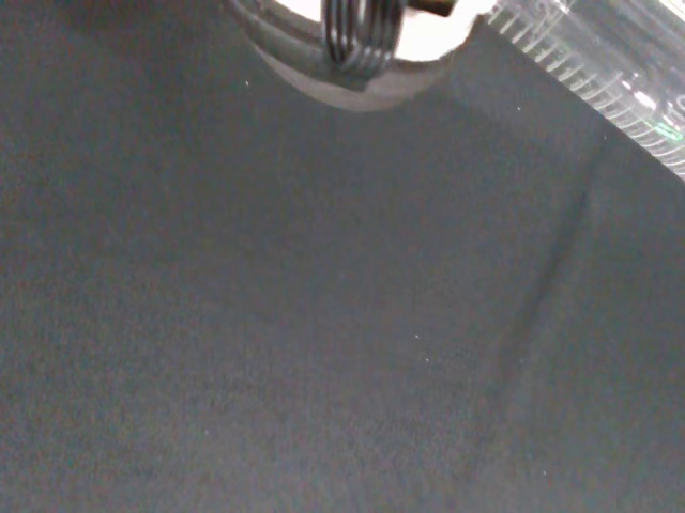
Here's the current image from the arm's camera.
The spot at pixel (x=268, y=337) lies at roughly 294 mm from the camera.
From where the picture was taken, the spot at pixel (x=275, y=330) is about 294 mm away.
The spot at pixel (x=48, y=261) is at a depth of 274 mm.
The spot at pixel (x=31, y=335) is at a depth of 276 mm.
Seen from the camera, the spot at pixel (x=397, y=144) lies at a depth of 297 mm.
